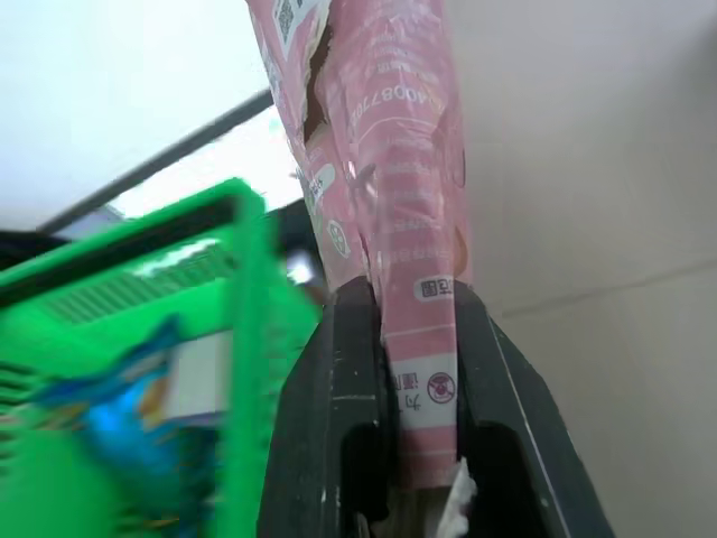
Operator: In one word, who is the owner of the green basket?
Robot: Unknown
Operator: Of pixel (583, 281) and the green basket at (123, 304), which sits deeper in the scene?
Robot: The green basket at (123, 304)
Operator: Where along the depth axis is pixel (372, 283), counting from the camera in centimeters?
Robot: Around 7.6 cm
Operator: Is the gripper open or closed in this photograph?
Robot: Closed on an item
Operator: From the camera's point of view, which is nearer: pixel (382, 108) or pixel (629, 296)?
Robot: Pixel (382, 108)
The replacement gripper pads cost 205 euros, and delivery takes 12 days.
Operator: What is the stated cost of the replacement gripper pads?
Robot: 205 euros
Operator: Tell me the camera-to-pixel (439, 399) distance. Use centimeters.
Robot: Around 6.1 cm
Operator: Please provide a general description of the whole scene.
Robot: A dark gripper holds a crumpled pink plastic package printed with white text above a pale, tiled floor. To the left stands a bright green basket containing several blurred items, including something blue and something white.
